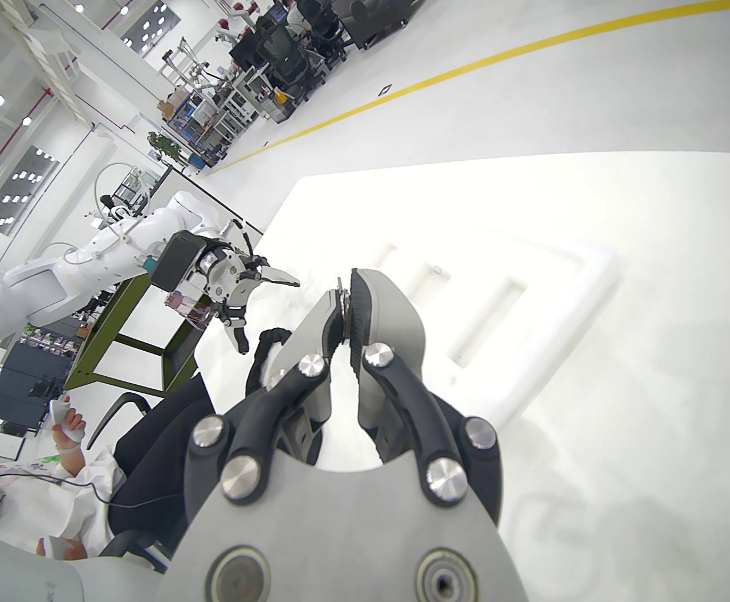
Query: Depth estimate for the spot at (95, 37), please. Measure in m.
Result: 3.60 m
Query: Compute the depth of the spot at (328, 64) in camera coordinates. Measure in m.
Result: 3.63 m
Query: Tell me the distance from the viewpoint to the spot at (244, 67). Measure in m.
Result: 3.37 m
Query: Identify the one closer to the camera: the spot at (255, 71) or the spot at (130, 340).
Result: the spot at (130, 340)
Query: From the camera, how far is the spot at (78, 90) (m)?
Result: 4.34 m
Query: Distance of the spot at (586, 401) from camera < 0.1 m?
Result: nope
